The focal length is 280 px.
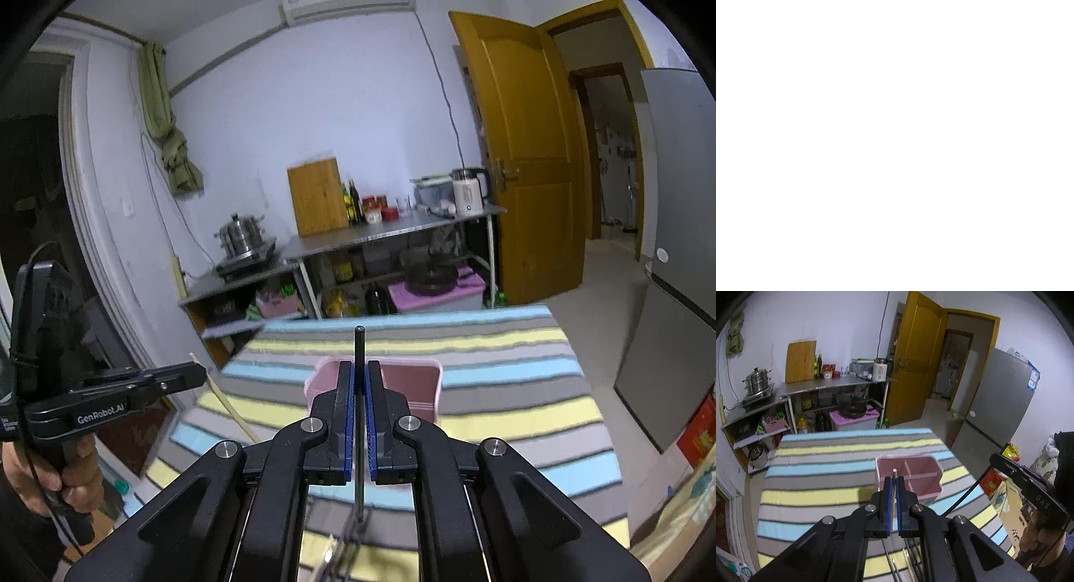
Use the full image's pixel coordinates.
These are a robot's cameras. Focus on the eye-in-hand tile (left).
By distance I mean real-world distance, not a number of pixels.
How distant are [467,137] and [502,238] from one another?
0.71 metres

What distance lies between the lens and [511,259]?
146.5 cm

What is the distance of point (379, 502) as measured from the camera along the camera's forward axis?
270 millimetres

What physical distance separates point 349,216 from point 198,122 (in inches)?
47.91

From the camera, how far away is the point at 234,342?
1618 millimetres

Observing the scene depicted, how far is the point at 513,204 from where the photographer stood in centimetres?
132.5

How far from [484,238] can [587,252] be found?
5.484 feet

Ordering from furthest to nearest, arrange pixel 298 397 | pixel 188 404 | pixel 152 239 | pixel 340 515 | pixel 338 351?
pixel 188 404
pixel 152 239
pixel 338 351
pixel 298 397
pixel 340 515

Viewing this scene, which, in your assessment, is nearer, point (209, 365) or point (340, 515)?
point (340, 515)

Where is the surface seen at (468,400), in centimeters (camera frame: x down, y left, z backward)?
(15.0, -17.0, -37.3)

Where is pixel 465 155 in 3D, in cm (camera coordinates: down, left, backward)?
(-94.9, -70.9, -151.7)

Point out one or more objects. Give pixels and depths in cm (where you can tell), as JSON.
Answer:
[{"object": "black chopstick", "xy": [360, 353]}, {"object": "yellow door", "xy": [533, 180], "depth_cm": 126.1}]

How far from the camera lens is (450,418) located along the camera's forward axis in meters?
0.36

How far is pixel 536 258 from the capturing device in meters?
1.48

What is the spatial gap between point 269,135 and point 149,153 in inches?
30.22

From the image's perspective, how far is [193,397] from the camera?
1271 millimetres

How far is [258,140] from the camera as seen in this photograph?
1416 mm

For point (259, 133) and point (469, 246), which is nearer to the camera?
point (259, 133)
